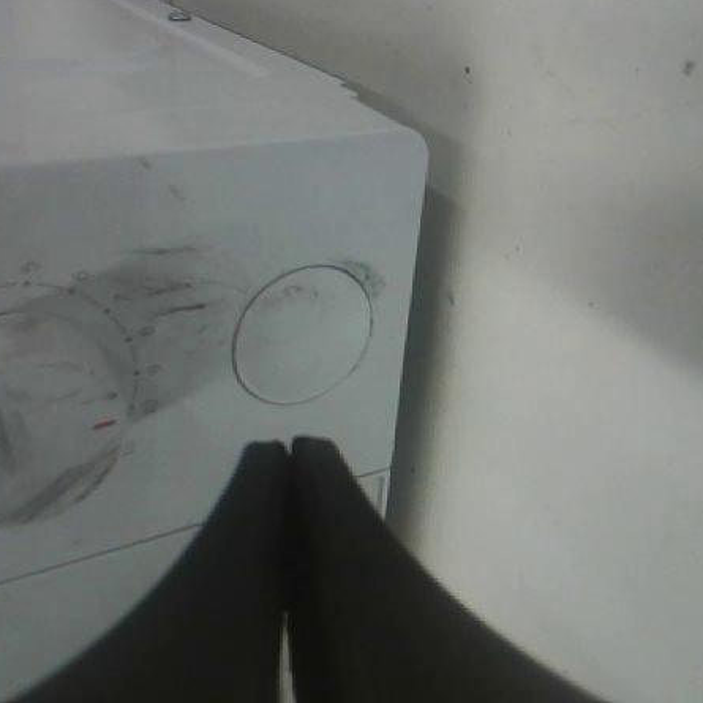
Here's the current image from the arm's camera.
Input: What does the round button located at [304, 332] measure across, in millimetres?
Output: roughly 35 mm
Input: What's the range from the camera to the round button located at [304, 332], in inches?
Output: It's roughly 7.0 in from the lens.
